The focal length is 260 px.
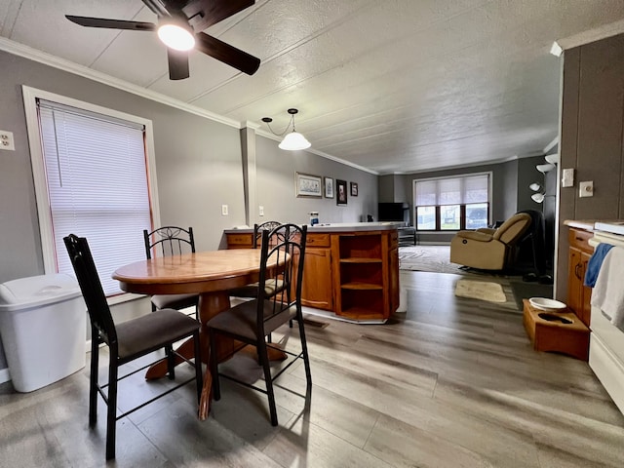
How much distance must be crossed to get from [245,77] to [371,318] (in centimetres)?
249

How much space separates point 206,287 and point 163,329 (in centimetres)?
32

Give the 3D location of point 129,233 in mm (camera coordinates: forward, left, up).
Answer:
(2414, 1708, 5)

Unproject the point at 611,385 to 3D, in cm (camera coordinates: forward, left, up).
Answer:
(130, -151, -76)

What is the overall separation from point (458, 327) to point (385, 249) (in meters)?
0.92

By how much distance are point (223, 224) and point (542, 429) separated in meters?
3.20

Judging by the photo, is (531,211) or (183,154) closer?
(183,154)

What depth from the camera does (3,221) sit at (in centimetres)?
173

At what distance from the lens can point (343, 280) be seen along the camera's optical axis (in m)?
2.55

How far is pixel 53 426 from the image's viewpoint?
131cm

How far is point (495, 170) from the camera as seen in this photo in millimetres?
6645

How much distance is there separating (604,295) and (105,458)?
2331 millimetres

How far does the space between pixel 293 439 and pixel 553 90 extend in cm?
392

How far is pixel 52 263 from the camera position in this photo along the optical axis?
1.94 meters

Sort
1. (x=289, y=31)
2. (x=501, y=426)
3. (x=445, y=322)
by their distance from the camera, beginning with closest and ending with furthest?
1. (x=501, y=426)
2. (x=289, y=31)
3. (x=445, y=322)

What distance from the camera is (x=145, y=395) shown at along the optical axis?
1516 mm

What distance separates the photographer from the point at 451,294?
3.13 meters

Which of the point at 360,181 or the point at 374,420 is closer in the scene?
the point at 374,420

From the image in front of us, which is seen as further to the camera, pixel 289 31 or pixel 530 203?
pixel 530 203

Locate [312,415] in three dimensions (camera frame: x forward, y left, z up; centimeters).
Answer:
(131, 0, -92)

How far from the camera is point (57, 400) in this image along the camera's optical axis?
4.97 ft

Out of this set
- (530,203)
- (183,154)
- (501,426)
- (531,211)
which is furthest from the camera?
(530,203)

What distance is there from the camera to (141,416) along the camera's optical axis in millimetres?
1345
